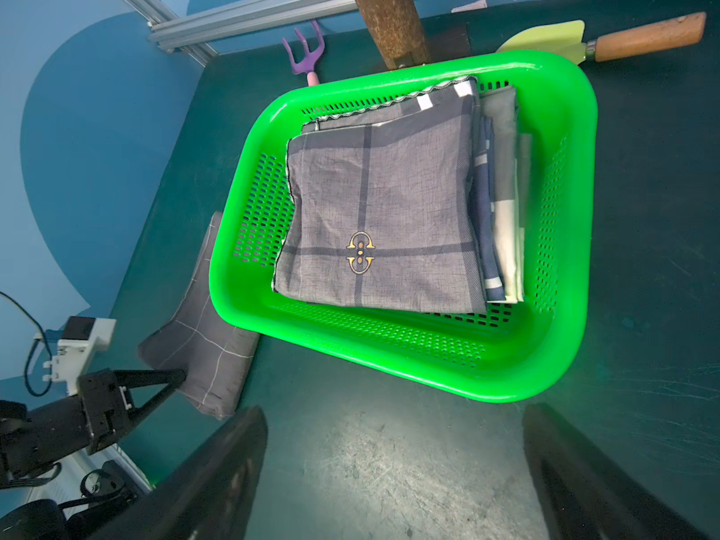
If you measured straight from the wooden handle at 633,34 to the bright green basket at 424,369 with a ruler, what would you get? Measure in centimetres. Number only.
35.9
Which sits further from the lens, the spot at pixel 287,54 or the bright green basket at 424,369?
spot at pixel 287,54
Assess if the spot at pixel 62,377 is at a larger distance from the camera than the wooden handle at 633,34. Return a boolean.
true
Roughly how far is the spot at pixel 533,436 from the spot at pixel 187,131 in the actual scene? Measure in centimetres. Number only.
78.1
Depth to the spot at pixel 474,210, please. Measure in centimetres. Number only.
26.2
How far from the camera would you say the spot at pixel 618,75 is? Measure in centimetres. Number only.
28.8
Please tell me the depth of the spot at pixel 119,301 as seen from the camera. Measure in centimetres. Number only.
64.4
